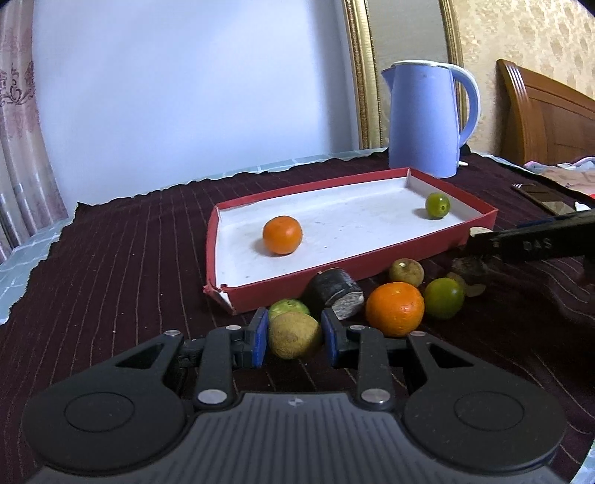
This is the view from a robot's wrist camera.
Operator: The green fruit at <437, 206> stays where it is. Does the tray at <346, 266> need to be moved left or right to reach it?
Robot: Right.
Operator: Would a robot that picked up the cloth at <112, 268> and carried it to the dark stub at <337, 292> need to move it farther from the camera or closer to the camera?
Robot: Closer.
Operator: Is the width of the orange at <282, 235> over 20 millimetres? Return a boolean.
Robot: True
Operator: would the orange at <282, 235> travel farther from the camera or closer to it on its way to the yellow-brown fruit at <295, 335>?
Robot: Closer.
Operator: From the camera's point of view, does the tray at <346, 266> need to move closer or farther to get to the yellow-brown fruit at <295, 335>?
Robot: Closer.
